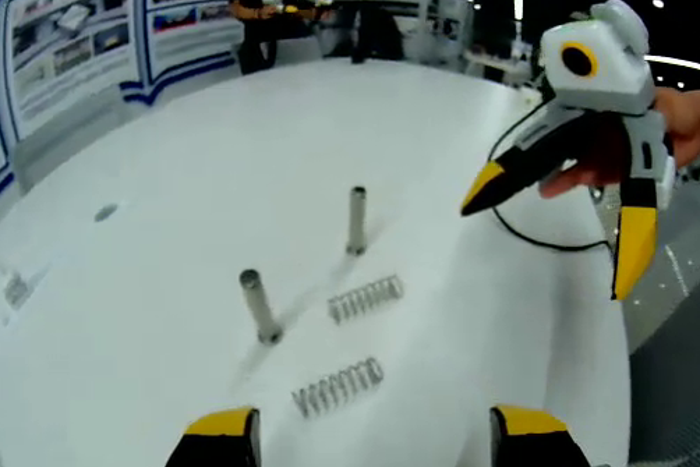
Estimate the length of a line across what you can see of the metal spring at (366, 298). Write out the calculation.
Real size ≈ 5.6 cm
Opposite edges: (330, 312), (401, 285)
Size in pixels = √((401 − 330)² + (312 − 285)²) = 76 px
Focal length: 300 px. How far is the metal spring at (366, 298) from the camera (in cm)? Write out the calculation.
Depth = focal length × real size ÷ size in pixels = 300 × 5.6 ÷ 76 = 22.1 cm
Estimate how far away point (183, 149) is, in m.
0.392
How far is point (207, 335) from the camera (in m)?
0.179
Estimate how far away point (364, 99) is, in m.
0.607
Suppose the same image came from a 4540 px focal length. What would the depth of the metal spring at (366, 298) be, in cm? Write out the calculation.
Depth = focal length × real size ÷ size in pixels = 4540 × 5.6 ÷ 76 = 334.5 cm
